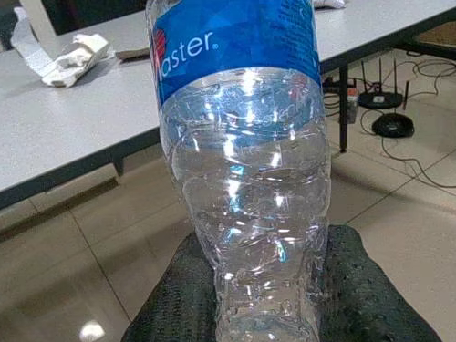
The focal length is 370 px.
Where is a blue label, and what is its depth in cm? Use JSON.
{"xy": [202, 38], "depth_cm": 8.2}
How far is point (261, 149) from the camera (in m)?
0.08
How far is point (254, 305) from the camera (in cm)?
8.6
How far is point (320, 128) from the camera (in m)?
0.09
